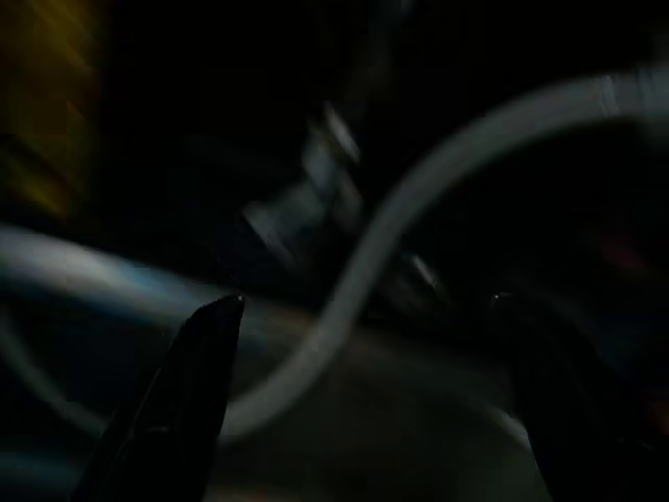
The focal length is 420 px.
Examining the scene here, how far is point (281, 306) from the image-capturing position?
31.5cm

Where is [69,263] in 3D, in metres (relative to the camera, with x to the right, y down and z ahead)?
(-0.180, 0.014, 0.283)

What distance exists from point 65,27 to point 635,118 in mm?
319

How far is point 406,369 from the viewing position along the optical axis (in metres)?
0.32

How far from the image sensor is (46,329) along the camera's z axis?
0.938ft

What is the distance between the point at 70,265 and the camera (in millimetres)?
282

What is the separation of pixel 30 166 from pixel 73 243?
0.203ft

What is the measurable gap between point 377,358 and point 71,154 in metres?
0.26

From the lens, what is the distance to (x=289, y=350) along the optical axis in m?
0.31

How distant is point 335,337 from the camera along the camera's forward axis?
1.000 ft

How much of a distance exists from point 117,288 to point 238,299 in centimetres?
22.2

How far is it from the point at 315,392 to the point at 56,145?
0.26 m

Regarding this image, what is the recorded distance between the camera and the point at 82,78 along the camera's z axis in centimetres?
27.2

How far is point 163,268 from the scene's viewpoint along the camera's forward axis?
0.989 feet

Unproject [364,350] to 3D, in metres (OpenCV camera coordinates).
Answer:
(0.022, 0.082, 0.316)

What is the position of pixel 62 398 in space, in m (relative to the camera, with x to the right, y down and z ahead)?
(-0.183, 0.105, 0.279)

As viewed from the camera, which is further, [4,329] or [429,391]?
[429,391]

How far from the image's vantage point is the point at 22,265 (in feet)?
0.91

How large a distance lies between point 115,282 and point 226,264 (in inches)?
3.01

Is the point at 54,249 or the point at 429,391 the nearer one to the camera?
the point at 54,249
